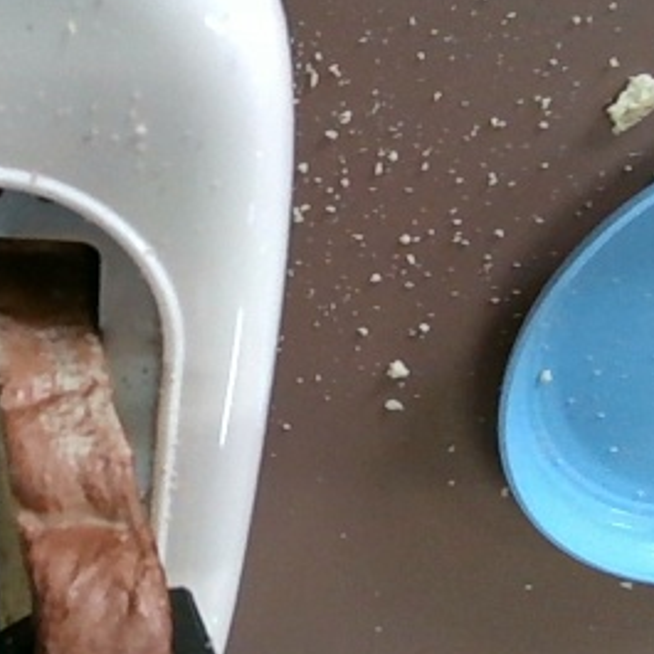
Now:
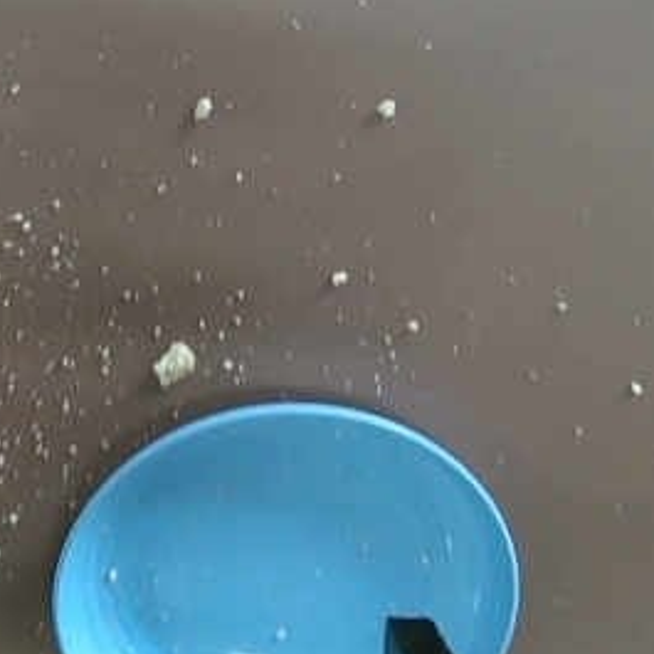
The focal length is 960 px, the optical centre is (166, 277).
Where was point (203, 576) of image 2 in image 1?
[653, 361]
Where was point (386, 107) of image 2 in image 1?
out of view
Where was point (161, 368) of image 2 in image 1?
[619, 111]
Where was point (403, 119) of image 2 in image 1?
out of view
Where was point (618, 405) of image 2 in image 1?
out of view
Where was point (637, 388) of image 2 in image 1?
out of view
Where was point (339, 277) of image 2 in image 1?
out of view
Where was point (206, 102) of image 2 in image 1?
out of view
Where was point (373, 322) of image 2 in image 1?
out of view
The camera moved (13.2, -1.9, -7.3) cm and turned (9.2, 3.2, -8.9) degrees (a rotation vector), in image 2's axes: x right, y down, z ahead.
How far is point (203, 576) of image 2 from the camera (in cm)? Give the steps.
In image 1: (653, 361)
Lens distortion: small
With the camera's turn undone = (653, 361) rotated by (-9.2, -3.2, 8.9) degrees = (572, 587)
Disparity in x = 572 - 203 = 369 px
Pixels from centre = 572 - 166 = 406 px
Depth = (focal length × move right - pixels from centre × move ahead) / disparity = (960 × 13.2 - 406 × (-7.3)) / 369 = (12672 - (-2963.8)) / 369 = 15635.8 / 369 = 42.4 cm
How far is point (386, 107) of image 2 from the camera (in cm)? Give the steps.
In image 1: out of view, so can't triangulate
Depth ≈ 35.5 cm
